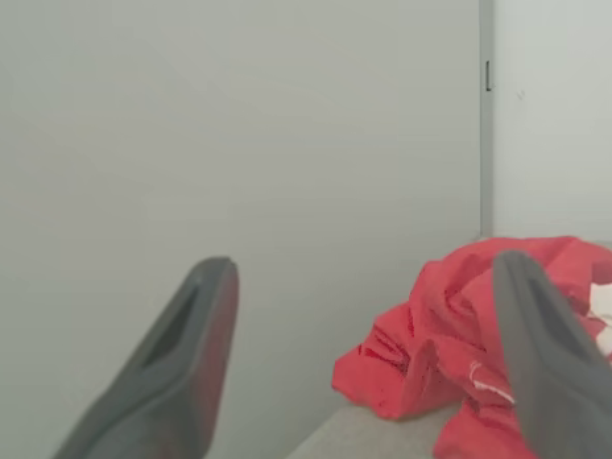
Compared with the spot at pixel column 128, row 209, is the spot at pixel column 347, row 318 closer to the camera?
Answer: No.
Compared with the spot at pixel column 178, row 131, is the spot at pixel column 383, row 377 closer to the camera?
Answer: Yes.
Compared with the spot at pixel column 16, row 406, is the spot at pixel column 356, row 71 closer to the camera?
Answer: No.
